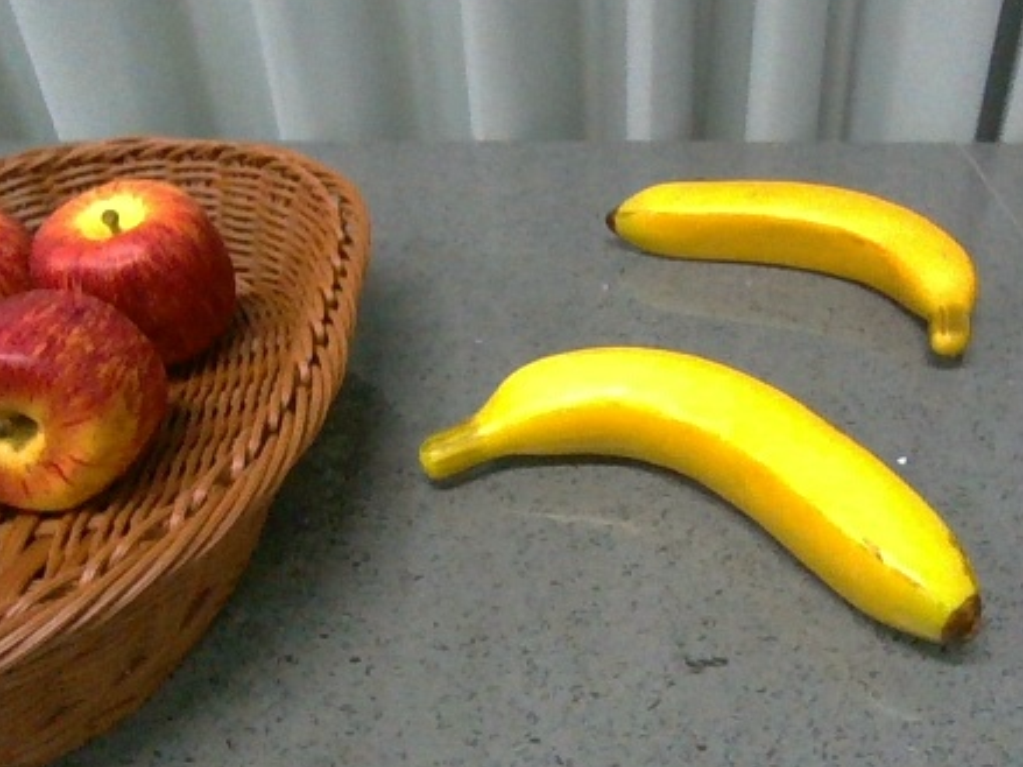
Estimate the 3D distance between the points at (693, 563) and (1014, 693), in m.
0.10
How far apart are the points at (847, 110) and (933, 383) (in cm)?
36.4
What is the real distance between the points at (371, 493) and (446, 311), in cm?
13.1
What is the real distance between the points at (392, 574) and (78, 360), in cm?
12.1
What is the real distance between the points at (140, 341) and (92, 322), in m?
0.02
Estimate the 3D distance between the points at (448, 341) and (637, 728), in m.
0.22
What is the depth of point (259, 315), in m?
0.41
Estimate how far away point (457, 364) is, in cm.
40.5
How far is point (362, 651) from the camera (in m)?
0.28
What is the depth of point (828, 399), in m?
0.38
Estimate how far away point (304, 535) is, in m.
0.32
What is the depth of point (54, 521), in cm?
30.4
